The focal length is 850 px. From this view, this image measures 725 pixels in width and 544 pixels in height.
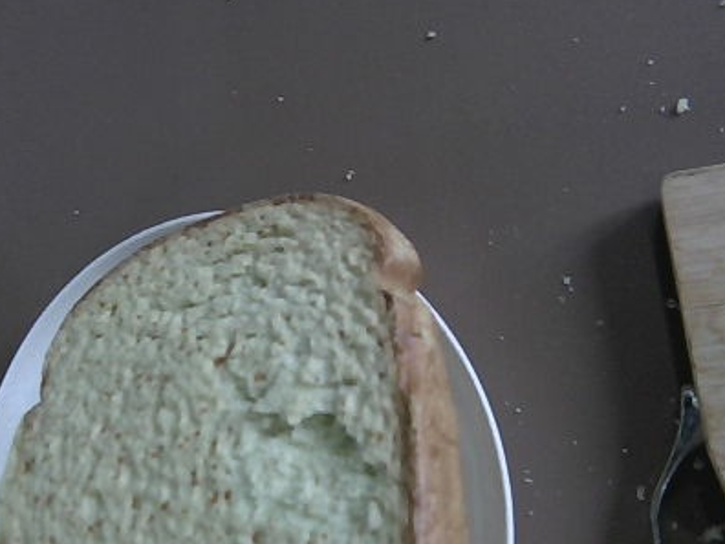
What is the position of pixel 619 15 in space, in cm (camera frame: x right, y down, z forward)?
(8.6, -8.6, 28.8)

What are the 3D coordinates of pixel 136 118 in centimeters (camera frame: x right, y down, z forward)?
(-9.5, -6.5, 35.3)

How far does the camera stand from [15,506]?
0.198 meters

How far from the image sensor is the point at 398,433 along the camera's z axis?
0.170m

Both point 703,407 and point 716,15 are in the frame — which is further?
point 716,15

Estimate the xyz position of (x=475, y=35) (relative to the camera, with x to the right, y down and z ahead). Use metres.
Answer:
(0.040, -0.084, 0.305)

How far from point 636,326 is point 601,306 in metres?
0.012

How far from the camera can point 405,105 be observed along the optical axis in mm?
310

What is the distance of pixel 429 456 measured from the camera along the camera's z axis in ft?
0.551

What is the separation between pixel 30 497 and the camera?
198 mm

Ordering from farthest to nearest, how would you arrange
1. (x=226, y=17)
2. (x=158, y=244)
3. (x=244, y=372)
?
(x=226, y=17)
(x=158, y=244)
(x=244, y=372)

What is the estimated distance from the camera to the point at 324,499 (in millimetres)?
172

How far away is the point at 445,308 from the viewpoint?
0.290 metres

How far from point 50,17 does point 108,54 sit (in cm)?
4.2

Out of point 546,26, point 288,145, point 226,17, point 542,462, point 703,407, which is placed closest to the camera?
point 703,407

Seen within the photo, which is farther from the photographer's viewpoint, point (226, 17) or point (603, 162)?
point (226, 17)

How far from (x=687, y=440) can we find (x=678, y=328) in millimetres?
34

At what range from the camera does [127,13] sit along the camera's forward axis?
0.366m

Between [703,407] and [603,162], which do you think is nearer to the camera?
[703,407]

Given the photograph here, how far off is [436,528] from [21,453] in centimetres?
10.5

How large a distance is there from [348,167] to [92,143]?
0.397 feet

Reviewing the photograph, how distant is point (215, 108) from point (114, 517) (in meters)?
0.194

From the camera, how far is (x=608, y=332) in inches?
10.61
